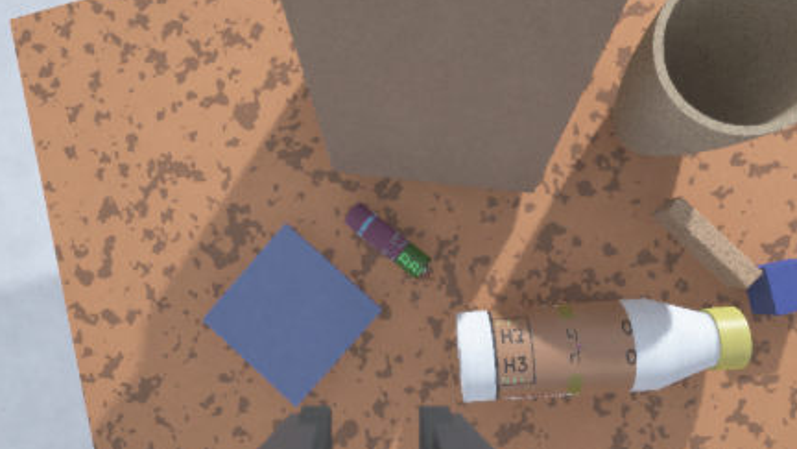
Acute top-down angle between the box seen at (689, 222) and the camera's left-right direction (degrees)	45°
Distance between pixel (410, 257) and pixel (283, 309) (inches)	3.0 inches
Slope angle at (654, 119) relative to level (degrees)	85°
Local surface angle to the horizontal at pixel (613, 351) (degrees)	0°
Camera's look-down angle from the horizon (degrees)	84°
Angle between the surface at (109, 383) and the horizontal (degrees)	0°
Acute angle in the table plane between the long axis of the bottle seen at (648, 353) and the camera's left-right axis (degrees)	5°
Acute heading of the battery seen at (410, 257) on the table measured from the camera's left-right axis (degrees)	38°
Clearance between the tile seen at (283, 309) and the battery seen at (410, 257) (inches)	0.9 inches
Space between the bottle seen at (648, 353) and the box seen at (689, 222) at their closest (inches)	0.5 inches
